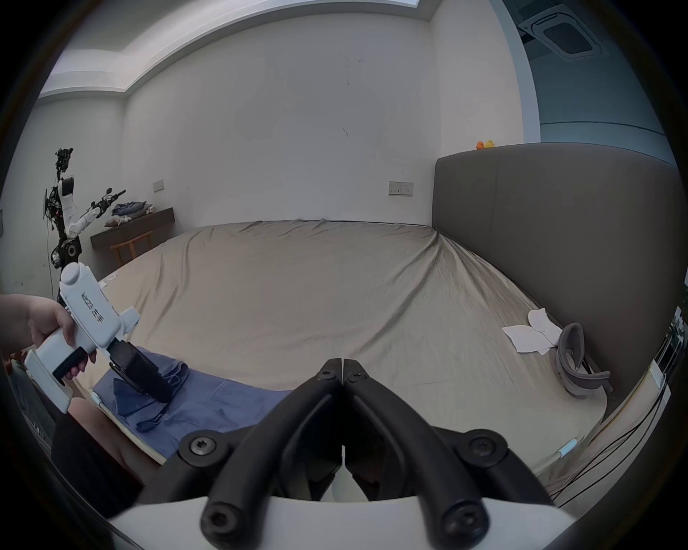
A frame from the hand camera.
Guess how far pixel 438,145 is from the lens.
1.164 m
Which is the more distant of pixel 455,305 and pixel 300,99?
Pixel 300,99
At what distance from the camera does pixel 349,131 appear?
1.168 m
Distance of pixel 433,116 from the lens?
1.067 m
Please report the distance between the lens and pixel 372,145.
1.207 m
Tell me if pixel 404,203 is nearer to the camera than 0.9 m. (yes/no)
No
